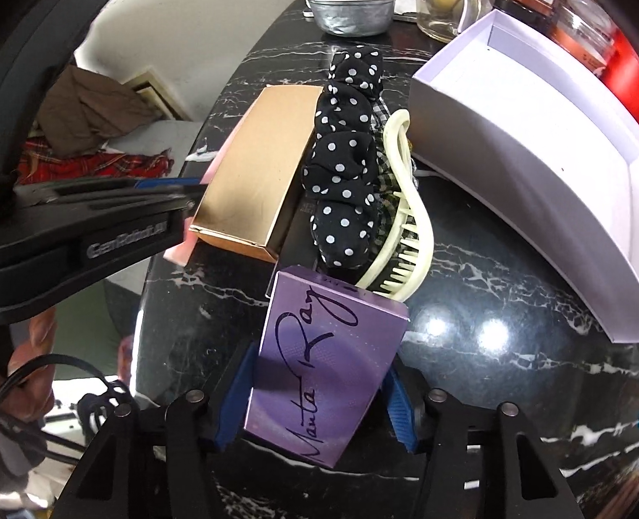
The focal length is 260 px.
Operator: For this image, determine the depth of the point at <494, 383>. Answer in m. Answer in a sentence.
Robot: The point at <494, 383> appears at a camera distance of 0.106 m.
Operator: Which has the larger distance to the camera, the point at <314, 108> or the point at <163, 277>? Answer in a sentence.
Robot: Ranking the point at <314, 108> and the point at <163, 277> by depth, the farther comes out as the point at <163, 277>.
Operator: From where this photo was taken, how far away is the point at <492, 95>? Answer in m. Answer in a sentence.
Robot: The camera sees the point at <492, 95> at a depth of 0.145 m.
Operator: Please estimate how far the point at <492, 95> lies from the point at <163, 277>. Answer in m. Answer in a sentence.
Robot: The segment joining the point at <492, 95> and the point at <163, 277> has a length of 0.289 m.
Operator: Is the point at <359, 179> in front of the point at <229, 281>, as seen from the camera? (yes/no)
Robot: Yes
